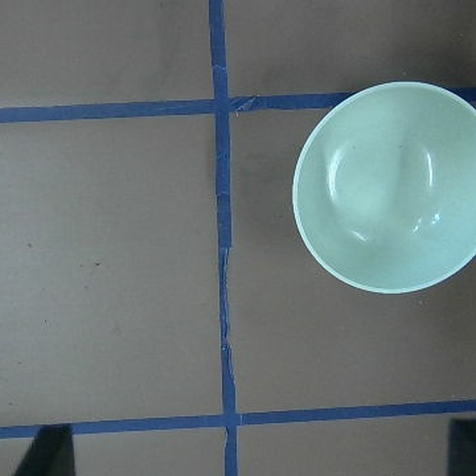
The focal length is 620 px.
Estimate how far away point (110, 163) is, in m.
0.44
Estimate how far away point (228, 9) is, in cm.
41.7
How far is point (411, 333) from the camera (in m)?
0.47
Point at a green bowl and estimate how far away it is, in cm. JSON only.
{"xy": [398, 195], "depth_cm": 44.5}
